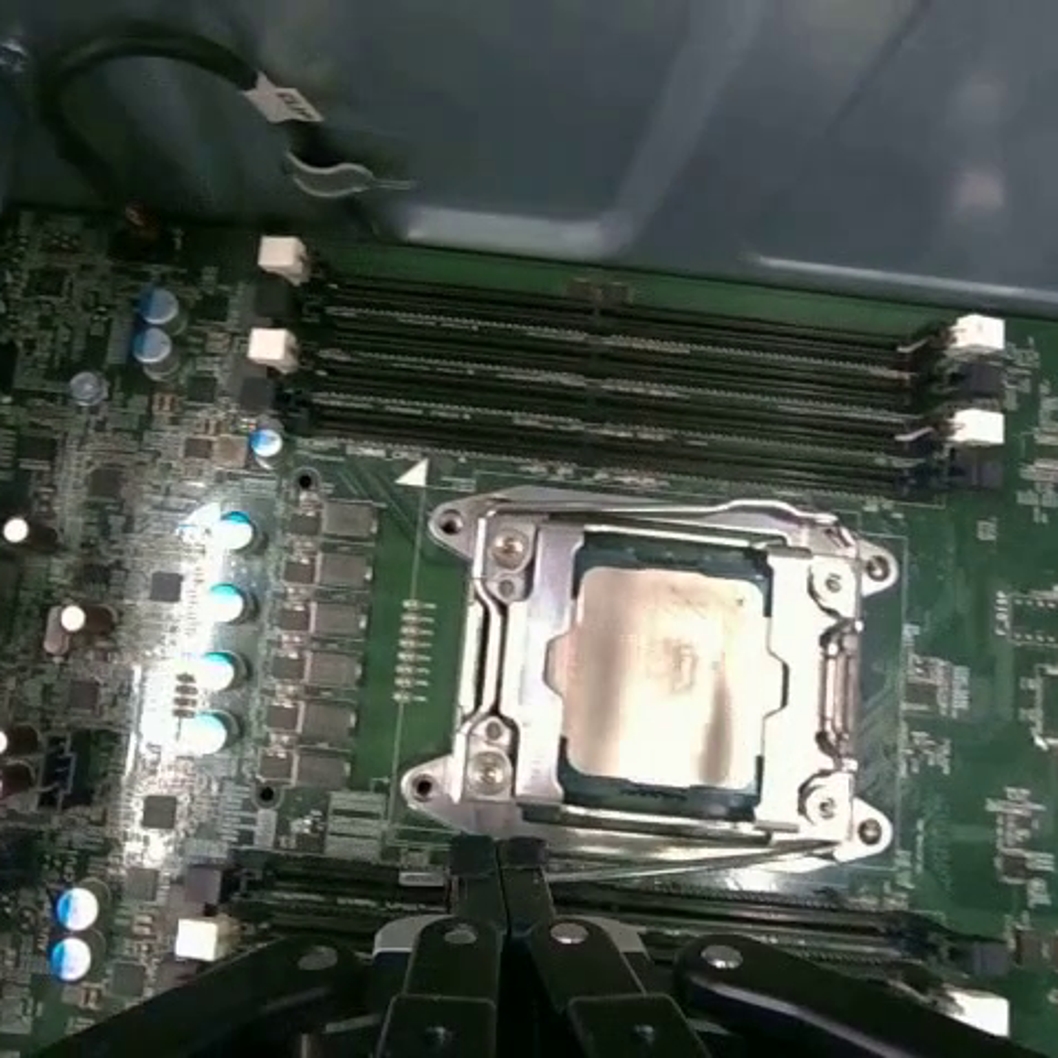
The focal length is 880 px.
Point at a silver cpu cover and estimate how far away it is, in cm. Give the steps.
Pixel: (695, 682)
Edge pixels: (461, 665), (855, 689)
Size in the image = √((855 - 461)² + (689 - 665)²) = 395 px
Actual size ≈ 8.2 cm
Depth = focal length · actual size / size in the image = 880 · 8.2 / 395 = 18.3 cm
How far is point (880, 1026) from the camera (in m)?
0.09
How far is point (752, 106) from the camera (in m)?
0.14
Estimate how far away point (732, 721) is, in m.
0.18
